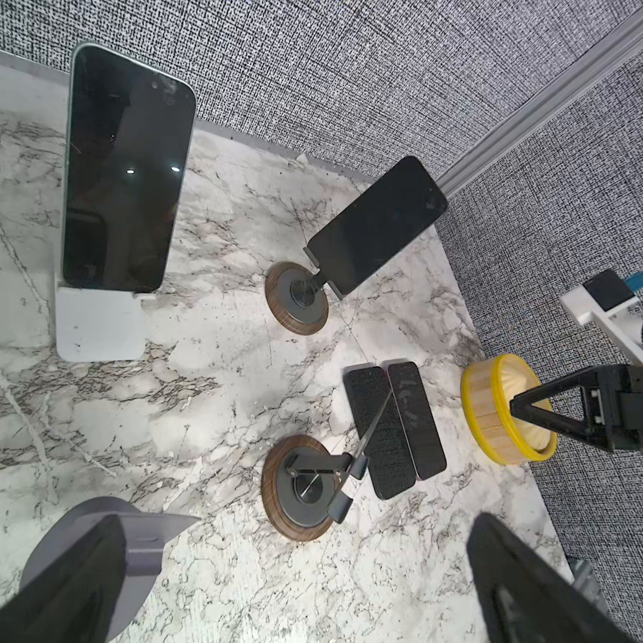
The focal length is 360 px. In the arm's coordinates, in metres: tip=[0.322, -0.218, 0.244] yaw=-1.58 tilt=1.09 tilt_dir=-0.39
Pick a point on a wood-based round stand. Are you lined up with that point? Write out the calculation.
Wood-based round stand: pixel (304, 320)
Spot straight below the gripper: (111, 534)
Error right in the image ≈ 0.167 m
Error up in the image ≈ 0.212 m
Image right, in the arm's axes = (cos(yaw), sin(yaw)) = (cos(-1.58), sin(-1.58)) = (-0.009, -1.000)
Image up, in the arm's axes = (-sin(yaw), cos(yaw)) = (1.000, -0.009)
Move = error right × image right + error up × image up = 0.167 × (-0.009, -1.000) + 0.212 × (1.000, -0.009) = (0.210, -0.169) m
Goal = tip + move = (0.322, -0.218) + (0.210, -0.169) = (0.532, -0.387) m
Length of the move = √(0.210² + (-0.169)²) = 0.270 m
Lined up (within 0.02 m)? 0.270 ≥ 0.02, so no
